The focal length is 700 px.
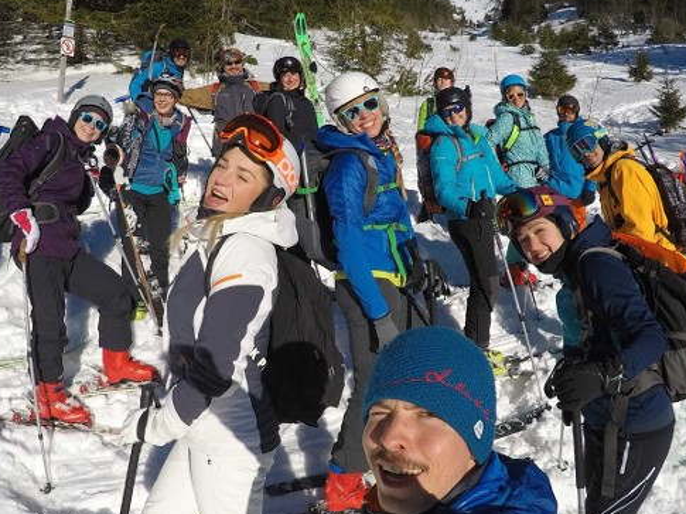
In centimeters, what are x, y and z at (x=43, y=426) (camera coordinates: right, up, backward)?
(-230, -130, -522)

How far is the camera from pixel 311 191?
4608 millimetres

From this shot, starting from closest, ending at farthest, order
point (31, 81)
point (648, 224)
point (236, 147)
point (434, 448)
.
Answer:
point (434, 448) < point (236, 147) < point (648, 224) < point (31, 81)

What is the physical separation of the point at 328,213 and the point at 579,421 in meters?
1.94

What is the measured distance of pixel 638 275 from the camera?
10.8ft

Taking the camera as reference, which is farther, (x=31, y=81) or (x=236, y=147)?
(x=31, y=81)

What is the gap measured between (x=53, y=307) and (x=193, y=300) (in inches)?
117

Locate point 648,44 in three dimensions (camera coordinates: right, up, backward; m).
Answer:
(14.81, 10.17, -35.55)

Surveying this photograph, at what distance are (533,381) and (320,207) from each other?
2.54 m

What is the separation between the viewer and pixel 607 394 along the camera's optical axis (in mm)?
3138

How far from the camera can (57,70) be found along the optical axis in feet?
63.7

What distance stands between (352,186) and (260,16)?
2382 cm

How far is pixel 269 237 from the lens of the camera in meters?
2.98

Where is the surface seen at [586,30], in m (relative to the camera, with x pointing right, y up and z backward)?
(12.46, 11.48, -37.59)

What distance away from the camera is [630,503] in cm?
319

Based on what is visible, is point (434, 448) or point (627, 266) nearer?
point (434, 448)

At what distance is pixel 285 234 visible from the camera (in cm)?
306

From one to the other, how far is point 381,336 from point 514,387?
2014 millimetres

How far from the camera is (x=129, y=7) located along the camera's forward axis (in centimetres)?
2001

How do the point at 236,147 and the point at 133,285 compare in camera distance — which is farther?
the point at 133,285

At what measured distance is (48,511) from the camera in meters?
4.30

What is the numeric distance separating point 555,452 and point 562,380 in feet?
6.40

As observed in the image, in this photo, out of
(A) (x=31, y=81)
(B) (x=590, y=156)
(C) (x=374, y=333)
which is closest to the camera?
(C) (x=374, y=333)
